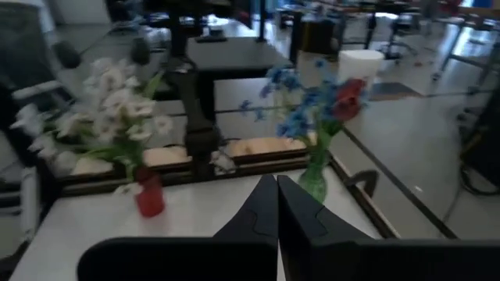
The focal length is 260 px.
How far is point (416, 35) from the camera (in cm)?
501.6
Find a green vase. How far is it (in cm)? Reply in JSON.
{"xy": [311, 179], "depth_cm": 56.6}
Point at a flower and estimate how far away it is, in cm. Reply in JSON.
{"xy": [139, 132], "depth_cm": 39.6}
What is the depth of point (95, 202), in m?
0.610
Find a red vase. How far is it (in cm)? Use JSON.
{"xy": [150, 201], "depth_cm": 55.2}
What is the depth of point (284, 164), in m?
0.732
